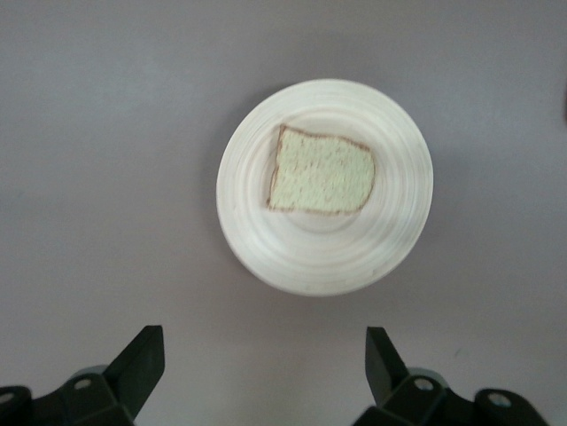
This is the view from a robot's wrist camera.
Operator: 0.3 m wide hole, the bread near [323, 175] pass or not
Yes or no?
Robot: Yes
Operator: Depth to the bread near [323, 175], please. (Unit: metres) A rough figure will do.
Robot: 0.48 m
